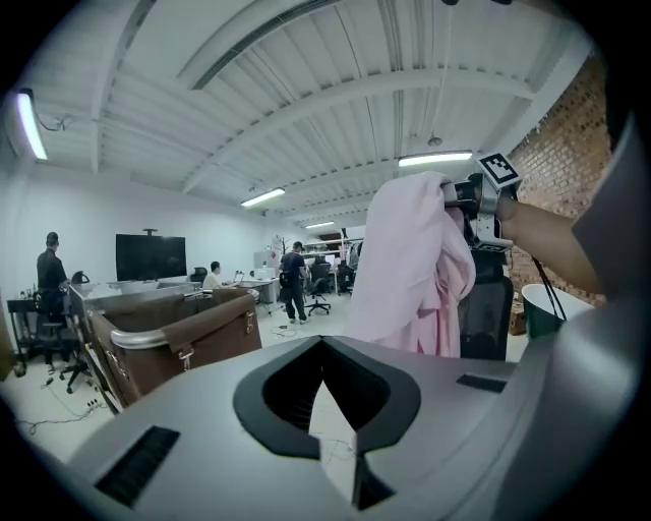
Which of these is closer to the viewer: the spot at <200, 203> or the spot at <272, 240>?
spot at <200, 203>
Which of these is closer to the viewer: the spot at <403, 134> or the spot at <194, 219>?
spot at <403, 134>
Which of these is closer to the viewer: the spot at <306, 154> or the spot at <204, 300>?
spot at <204, 300>
Work out how far the spot at <288, 296> is from the camera's viewpoint. I need it in feet. Digits only.
8.9
Tell me how far it is between the spot at <204, 300> and the spot at <200, 203>. I need it in feet. Digits only.
11.8
In the actual world, the spot at <403, 134> is how far from the spot at <288, 296>, in feet? Digits only.
10.8
Next, the distance between the spot at <272, 240> and the spot at <306, 154>. I need it in feet. Digits only.
10.2
